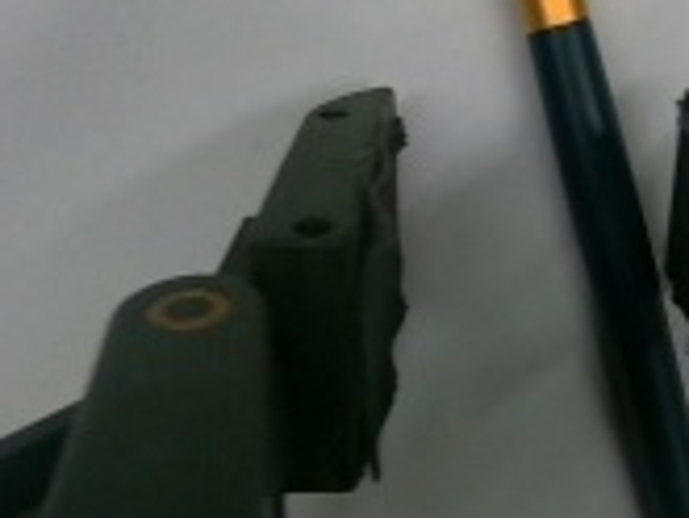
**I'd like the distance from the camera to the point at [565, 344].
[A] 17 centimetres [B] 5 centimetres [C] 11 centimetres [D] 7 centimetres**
C

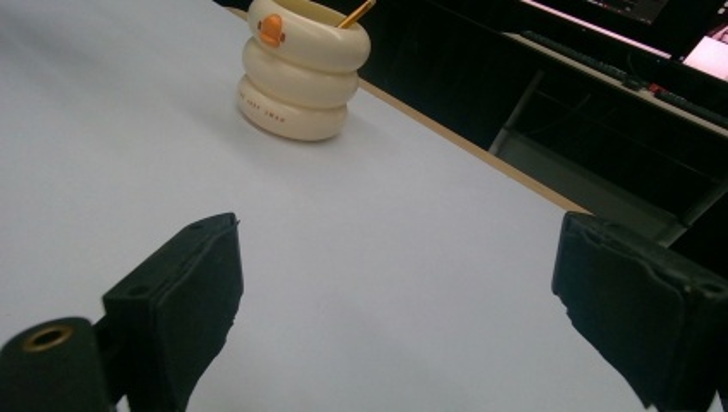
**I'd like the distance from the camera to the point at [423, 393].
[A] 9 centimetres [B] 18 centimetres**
B

